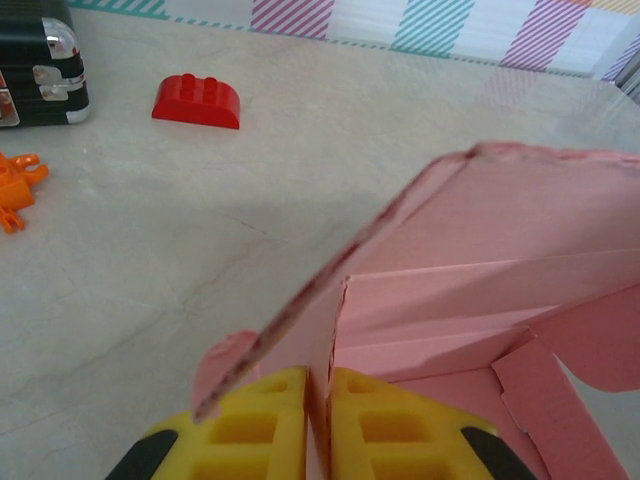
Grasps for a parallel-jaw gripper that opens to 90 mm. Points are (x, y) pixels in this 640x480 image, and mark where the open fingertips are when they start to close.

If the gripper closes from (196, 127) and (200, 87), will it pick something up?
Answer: Yes

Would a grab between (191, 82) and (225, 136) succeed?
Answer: Yes

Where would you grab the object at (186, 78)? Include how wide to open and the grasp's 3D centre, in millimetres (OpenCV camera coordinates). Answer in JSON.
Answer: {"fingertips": [[143, 98], [250, 113]], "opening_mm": 79, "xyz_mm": [-88, -103, 298]}

